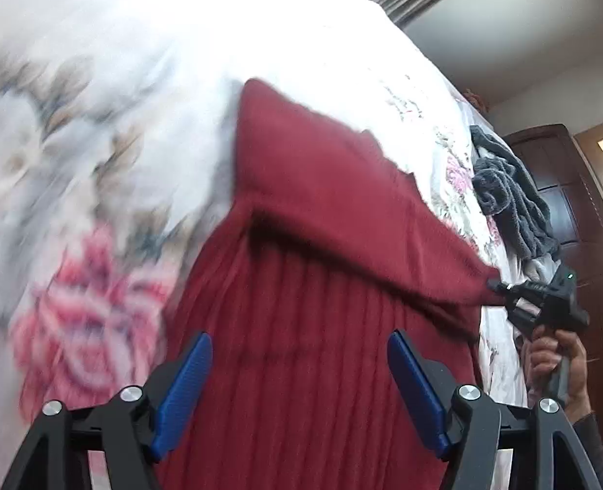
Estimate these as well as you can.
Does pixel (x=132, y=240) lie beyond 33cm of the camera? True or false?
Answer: False
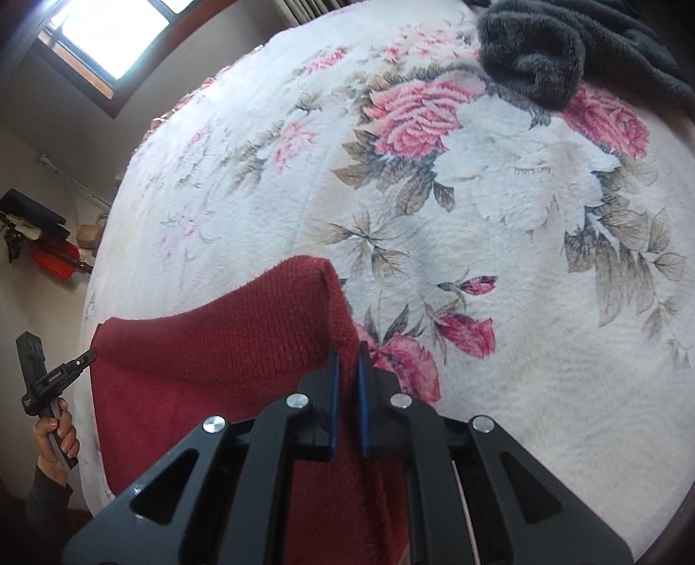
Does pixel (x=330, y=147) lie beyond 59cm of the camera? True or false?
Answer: False
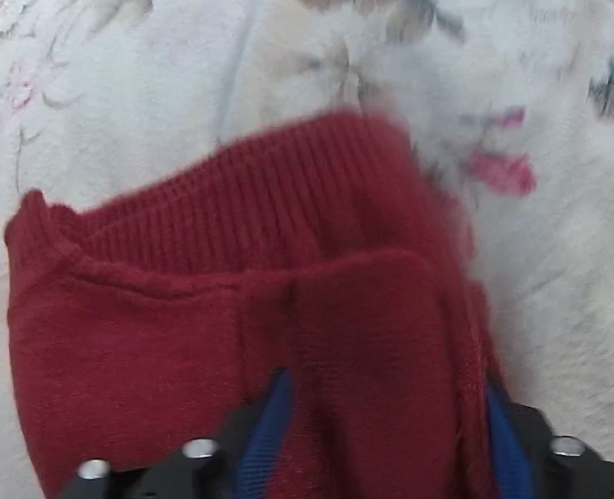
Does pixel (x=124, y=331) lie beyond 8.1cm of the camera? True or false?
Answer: True
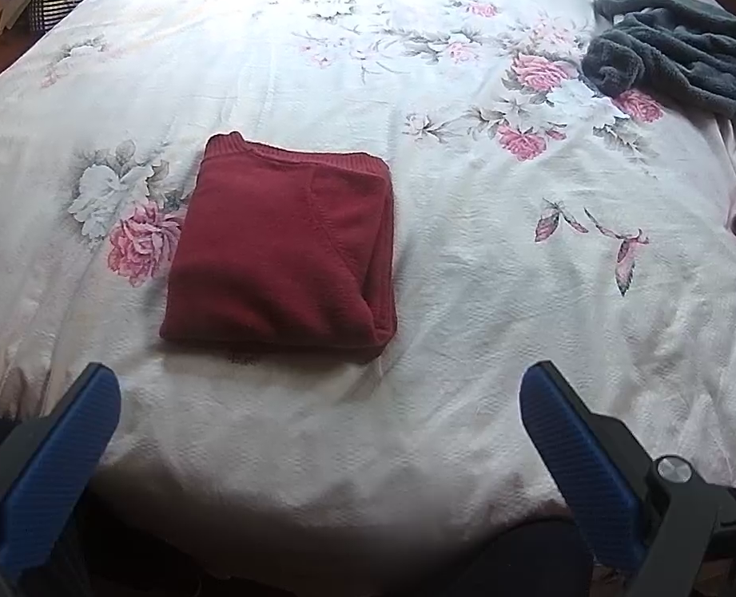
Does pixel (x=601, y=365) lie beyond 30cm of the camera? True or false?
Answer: True
